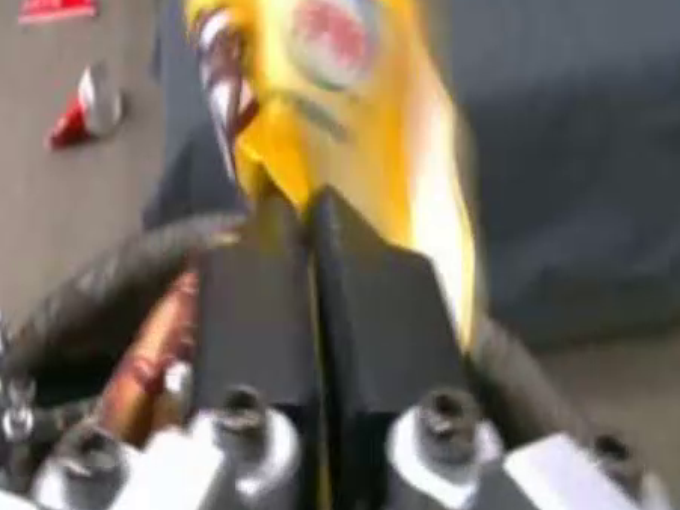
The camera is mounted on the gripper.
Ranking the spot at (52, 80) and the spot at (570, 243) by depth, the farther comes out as the spot at (52, 80).
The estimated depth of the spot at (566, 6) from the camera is 71.8 cm.
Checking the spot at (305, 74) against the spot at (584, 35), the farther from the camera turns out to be the spot at (584, 35).
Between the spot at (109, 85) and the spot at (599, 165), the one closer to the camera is the spot at (599, 165).
